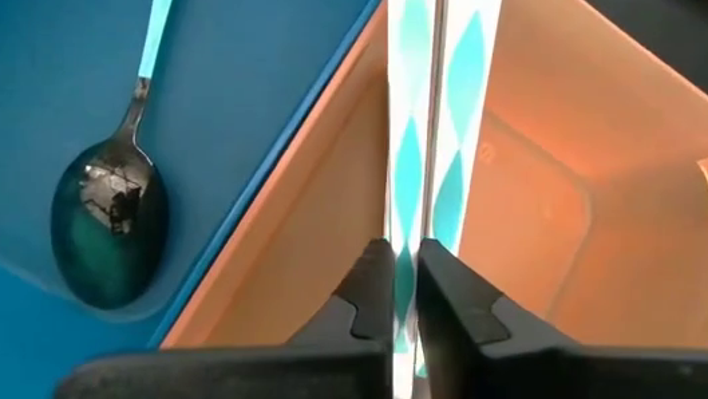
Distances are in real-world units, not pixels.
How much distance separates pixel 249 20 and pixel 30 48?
2.86 inches

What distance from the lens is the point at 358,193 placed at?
0.17m

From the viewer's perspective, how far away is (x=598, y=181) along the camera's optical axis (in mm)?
175

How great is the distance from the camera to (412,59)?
10.5 centimetres

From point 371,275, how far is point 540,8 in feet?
0.31

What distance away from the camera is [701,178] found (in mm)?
139

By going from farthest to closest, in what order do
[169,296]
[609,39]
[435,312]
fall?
1. [169,296]
2. [609,39]
3. [435,312]

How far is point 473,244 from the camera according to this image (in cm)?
17.0

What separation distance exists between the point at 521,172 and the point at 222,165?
117mm

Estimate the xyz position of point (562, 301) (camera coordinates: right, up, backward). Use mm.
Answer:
(82, -40, -170)

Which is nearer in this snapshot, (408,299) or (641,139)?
(408,299)

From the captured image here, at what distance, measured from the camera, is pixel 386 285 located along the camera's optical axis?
8.0 centimetres

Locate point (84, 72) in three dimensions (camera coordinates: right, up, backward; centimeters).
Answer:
(-9.1, 4.3, -14.8)

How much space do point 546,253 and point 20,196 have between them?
190 millimetres

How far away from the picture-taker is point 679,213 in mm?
146

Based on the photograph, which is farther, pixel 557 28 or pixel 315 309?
pixel 315 309

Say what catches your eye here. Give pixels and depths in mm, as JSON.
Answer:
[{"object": "thin utensil handle", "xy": [418, 117], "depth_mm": 105}, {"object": "brown bin", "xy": [577, 198], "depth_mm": 179}, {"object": "blue bin", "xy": [135, 38], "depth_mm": 152}]

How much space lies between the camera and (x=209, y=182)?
0.502 feet
